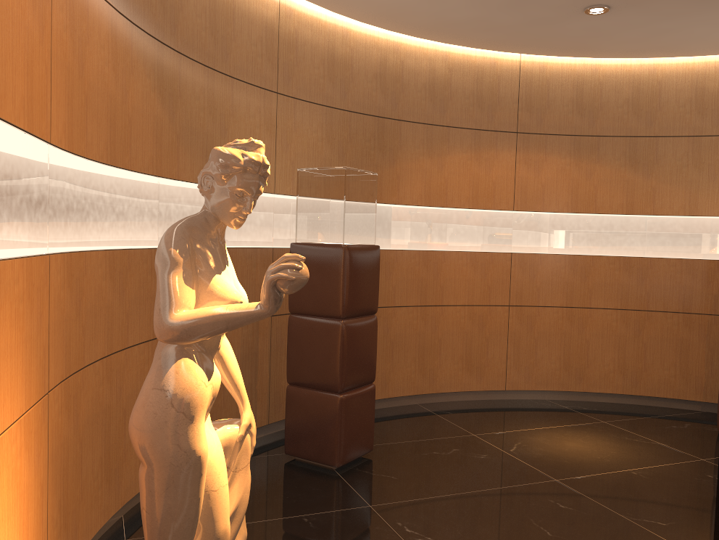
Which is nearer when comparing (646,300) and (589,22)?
(589,22)

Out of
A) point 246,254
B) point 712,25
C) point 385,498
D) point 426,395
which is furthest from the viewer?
point 426,395

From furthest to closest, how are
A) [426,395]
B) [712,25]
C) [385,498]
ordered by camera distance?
[426,395] > [712,25] > [385,498]

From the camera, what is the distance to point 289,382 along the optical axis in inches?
174

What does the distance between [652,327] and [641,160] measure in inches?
63.2

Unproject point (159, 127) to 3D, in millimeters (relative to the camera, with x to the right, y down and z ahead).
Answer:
(-1123, -798, 3603)

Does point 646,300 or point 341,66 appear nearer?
point 341,66

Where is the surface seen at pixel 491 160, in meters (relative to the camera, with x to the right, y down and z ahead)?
(1.25, -1.04, 6.12)

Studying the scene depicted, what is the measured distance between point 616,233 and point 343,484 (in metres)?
3.80

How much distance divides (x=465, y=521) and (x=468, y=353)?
272cm

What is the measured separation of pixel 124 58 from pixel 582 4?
333cm

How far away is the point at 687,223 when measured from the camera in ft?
19.9

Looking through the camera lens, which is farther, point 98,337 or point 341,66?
point 341,66

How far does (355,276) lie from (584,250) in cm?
302

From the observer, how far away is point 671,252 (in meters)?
6.13

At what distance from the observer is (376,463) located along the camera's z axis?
174 inches

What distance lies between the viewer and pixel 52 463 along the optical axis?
2.47 meters

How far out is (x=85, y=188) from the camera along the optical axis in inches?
110

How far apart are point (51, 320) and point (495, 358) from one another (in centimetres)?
461

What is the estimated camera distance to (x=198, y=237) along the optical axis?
6.16 feet

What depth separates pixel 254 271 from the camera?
4.66 metres

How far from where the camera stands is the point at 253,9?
4.51 m

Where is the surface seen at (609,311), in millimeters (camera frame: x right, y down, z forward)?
(2442, 399, 6267)
